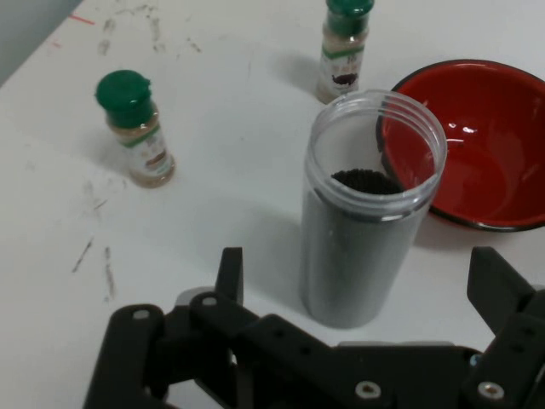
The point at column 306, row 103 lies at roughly 475 mm from the camera.
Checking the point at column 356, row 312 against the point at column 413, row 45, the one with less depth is the point at column 356, row 312.
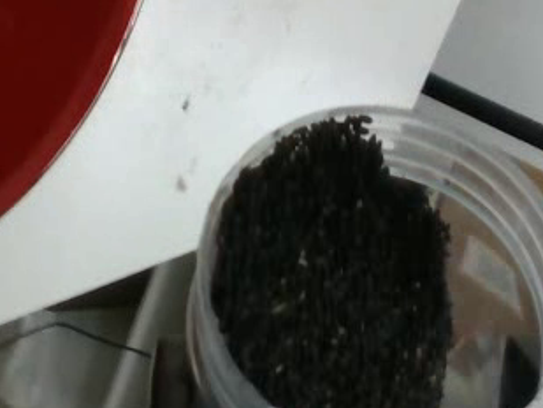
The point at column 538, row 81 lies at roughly 1061 mm from the camera.
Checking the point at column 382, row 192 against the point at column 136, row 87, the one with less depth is the point at column 382, row 192.
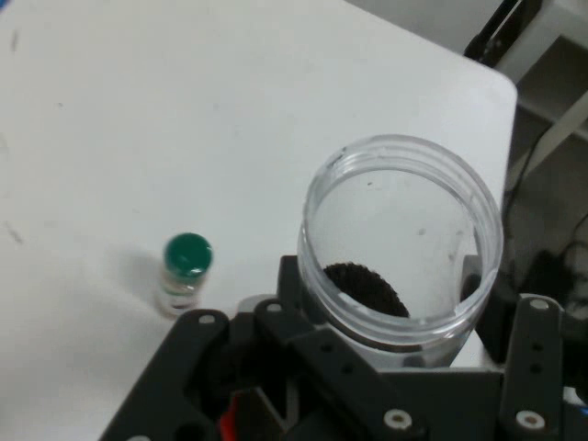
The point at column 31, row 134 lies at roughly 544 mm from the camera.
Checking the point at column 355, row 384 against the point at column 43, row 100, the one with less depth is the point at column 355, row 384.
